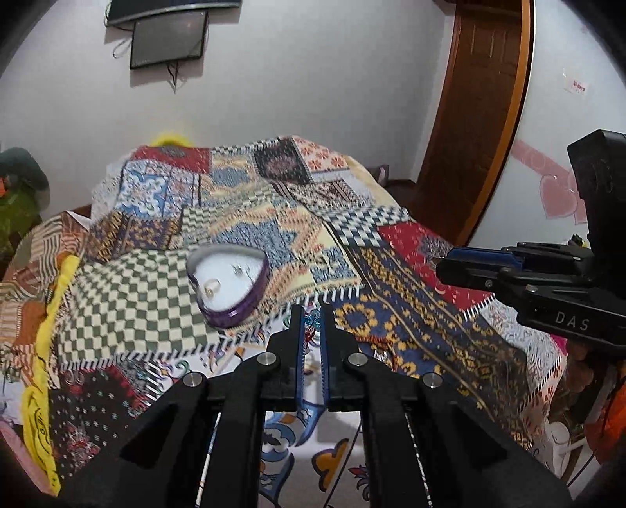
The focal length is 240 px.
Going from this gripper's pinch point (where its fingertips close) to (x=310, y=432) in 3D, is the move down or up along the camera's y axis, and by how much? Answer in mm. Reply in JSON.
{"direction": "down", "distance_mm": 94}

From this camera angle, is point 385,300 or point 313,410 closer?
point 313,410

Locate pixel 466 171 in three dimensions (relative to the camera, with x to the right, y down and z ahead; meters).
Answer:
(1.218, -0.640, 1.552)

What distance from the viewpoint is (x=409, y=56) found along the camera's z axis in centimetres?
128.3

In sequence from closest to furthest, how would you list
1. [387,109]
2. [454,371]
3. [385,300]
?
[454,371] < [385,300] < [387,109]

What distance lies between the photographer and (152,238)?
1.139 ft

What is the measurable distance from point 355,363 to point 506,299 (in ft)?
0.293

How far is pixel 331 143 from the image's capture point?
5.189 feet

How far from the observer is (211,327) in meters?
0.239

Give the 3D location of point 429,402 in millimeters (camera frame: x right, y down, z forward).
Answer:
(36, 46, 57)

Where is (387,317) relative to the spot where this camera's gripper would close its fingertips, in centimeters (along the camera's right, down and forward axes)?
(7.4, 3.1, 9.7)

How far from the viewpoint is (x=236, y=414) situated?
53 millimetres

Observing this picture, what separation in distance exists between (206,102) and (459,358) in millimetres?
1454

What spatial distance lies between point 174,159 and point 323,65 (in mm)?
1170

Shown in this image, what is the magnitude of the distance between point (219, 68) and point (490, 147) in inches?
73.15

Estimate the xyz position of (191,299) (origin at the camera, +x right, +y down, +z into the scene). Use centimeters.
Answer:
(-14.8, 5.7, 26.1)

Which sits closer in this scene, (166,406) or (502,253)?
(166,406)

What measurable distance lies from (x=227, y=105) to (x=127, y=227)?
1.085m

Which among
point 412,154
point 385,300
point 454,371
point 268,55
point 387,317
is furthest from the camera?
point 412,154

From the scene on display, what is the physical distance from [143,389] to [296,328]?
0.193m

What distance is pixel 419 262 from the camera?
1.083 ft

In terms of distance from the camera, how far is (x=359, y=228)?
36.3 centimetres

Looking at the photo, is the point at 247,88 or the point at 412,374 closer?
the point at 412,374

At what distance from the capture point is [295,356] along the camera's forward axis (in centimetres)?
8.2

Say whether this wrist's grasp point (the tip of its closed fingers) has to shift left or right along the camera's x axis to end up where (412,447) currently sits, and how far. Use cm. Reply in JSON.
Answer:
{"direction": "right", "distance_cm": 2.5}

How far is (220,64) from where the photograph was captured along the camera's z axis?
922mm

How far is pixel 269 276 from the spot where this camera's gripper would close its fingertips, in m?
0.172
